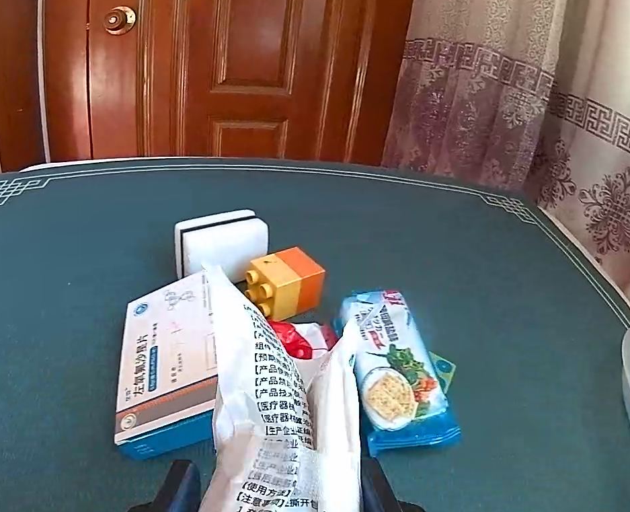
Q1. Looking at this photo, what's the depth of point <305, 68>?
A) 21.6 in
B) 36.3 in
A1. B) 36.3 in

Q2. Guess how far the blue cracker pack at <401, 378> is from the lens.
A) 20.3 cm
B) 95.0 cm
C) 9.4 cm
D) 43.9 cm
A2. A) 20.3 cm

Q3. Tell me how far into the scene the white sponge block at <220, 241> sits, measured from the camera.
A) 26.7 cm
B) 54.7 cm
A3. A) 26.7 cm

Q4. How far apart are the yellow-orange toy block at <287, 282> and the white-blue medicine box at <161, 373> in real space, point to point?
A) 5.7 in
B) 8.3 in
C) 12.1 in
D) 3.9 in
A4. D) 3.9 in

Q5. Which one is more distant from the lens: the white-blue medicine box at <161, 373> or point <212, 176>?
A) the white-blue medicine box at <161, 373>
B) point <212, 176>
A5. B) point <212, 176>

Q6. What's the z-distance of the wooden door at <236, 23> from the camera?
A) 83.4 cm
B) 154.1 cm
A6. A) 83.4 cm

